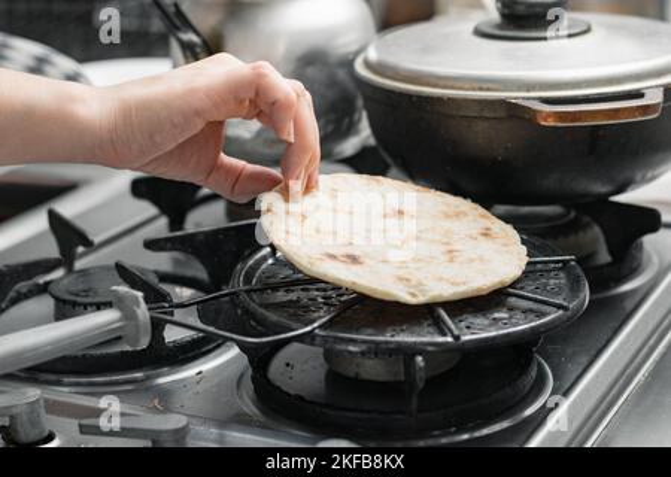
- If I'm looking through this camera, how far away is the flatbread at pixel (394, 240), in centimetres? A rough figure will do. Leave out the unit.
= 95
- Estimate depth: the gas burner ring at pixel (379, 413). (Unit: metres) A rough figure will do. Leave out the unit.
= 0.88
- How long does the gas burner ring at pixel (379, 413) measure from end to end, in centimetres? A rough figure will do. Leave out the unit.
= 16
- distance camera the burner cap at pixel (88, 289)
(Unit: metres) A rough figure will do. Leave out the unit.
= 1.02
